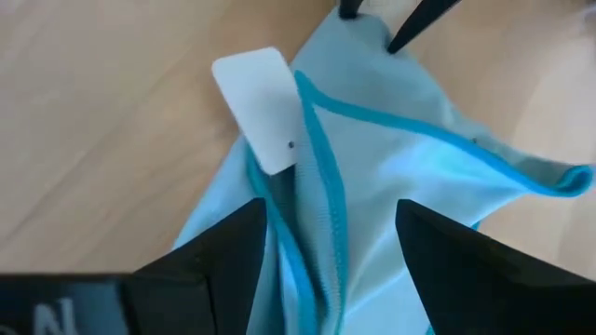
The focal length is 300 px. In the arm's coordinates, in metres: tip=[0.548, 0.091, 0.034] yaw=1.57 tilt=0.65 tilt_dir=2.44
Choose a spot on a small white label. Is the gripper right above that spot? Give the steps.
Small white label: at (253, 75)
Spot straight below the gripper: (295, 214)
Gap right in the picture ~ -0.021 m
Gap up in the picture ~ 0.058 m
Picture right, in the arm's axes = (cos(yaw), sin(yaw)) = (cos(1.57), sin(1.57)) = (0.001, 1.000)
Picture up, in the arm's axes = (-sin(yaw), cos(yaw)) = (-1.000, 0.001)
Move = gap right * picture right + gap up * picture up = -0.021 * (0.001, 1.000) + 0.058 * (-1.000, 0.001) = (-0.058, -0.021) m
Goal = tip + move = (0.548, 0.091) + (-0.058, -0.021) = (0.490, 0.070) m
Distance to move = sqrt((-0.058)**2 + (-0.021)**2) = 0.062 m
Lined up (within 0.02 m)? 0.062 >= 0.02, so no
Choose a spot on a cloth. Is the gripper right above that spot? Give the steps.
Cloth: at (389, 145)
Spot straight below the gripper: (295, 214)
Gap right in the picture ~ 0.050 m
Gap up in the picture ~ 0.034 m
Picture right, in the arm's axes = (cos(yaw), sin(yaw)) = (cos(1.57), sin(1.57)) = (0.001, 1.000)
Picture up, in the arm's axes = (-sin(yaw), cos(yaw)) = (-1.000, 0.001)
Move = gap right * picture right + gap up * picture up = 0.050 * (0.001, 1.000) + 0.034 * (-1.000, 0.001) = (-0.034, 0.050) m
Goal = tip + move = (0.548, 0.091) + (-0.034, 0.050) = (0.514, 0.141) m
Distance to move = sqrt((-0.034)**2 + 0.050**2) = 0.060 m
Lined up (within 0.02 m)? 0.060 >= 0.02, so no
